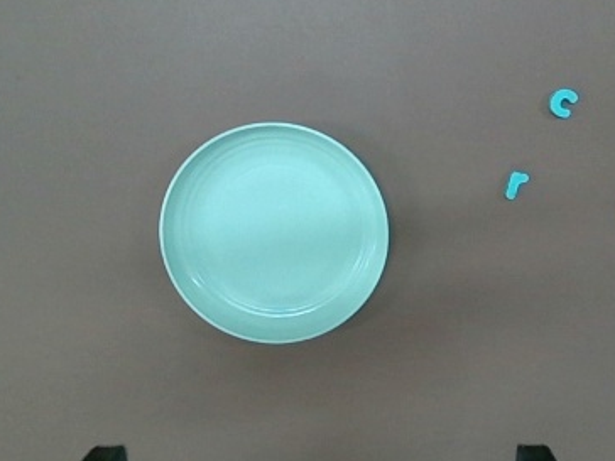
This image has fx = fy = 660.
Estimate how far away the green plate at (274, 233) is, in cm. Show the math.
Actual span ≈ 19.9 cm
Opposite edges: (159, 233), (389, 233)
Apparent span = 389 - 159 = 230 px
Depth = focal length * actual span / apparent span = 660 * 19.9 / 230 = 57.1 cm
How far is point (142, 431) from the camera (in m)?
0.63
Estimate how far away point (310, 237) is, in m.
0.59
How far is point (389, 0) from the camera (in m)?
0.56
